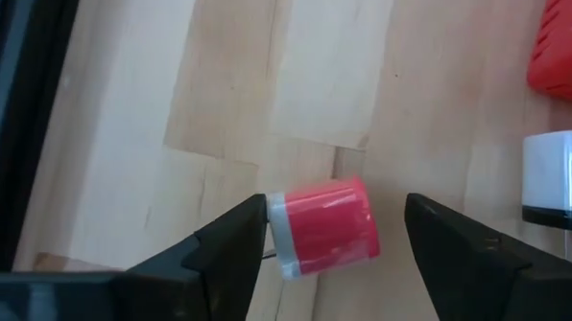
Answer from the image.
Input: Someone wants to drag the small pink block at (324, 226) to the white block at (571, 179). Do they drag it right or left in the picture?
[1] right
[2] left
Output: 1
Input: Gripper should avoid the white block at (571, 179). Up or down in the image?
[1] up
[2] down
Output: 2
